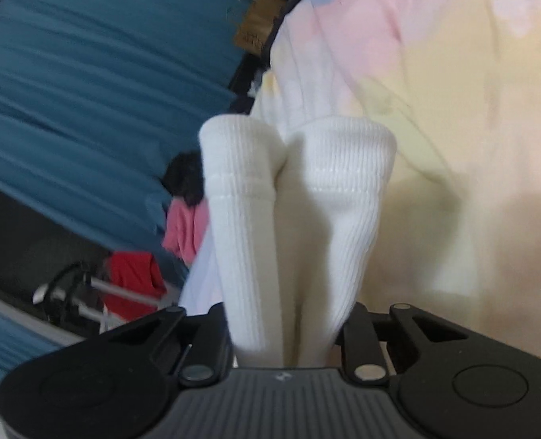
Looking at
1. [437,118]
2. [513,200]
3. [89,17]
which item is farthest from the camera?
[89,17]

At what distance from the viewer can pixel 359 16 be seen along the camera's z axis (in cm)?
29.5

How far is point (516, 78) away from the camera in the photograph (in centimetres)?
12.4

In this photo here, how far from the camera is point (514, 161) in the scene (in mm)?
120

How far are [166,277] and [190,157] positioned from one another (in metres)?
0.559

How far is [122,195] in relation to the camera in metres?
1.353

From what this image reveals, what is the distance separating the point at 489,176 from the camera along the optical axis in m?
0.132

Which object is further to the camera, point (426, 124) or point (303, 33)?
point (303, 33)

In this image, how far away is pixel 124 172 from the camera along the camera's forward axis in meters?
1.337

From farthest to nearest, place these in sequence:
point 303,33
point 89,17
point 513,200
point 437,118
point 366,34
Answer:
point 89,17 > point 303,33 > point 366,34 > point 437,118 > point 513,200

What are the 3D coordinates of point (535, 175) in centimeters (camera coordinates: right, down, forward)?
(13.7, -2.3, 10.6)

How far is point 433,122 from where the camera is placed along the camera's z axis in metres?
0.179

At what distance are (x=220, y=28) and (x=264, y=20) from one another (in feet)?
1.020

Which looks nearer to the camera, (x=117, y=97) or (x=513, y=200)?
(x=513, y=200)

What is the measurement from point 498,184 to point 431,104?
8.7cm

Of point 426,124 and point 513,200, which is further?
point 426,124

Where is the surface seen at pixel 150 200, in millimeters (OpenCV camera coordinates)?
(-601, -98, 1398)

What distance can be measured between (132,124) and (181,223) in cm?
56.1

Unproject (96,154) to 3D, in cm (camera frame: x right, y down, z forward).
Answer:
(-86.8, -32.2, 126.2)

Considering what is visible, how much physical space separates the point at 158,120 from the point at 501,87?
144.2cm

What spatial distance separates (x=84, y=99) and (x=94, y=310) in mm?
989

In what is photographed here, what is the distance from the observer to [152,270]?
1202 mm

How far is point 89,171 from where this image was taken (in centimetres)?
127.0
